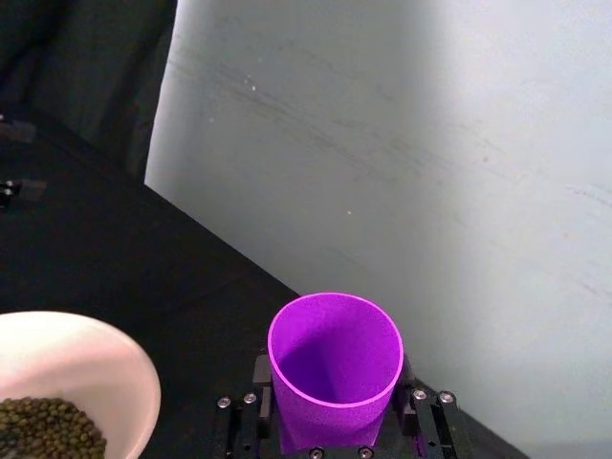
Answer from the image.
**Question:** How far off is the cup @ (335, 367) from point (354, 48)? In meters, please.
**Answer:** Around 0.676 metres.

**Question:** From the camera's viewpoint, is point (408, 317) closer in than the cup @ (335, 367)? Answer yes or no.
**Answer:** No.

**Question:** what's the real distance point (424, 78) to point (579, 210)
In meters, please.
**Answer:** Around 0.332 metres.

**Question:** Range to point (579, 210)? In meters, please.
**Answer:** Around 0.585 metres.

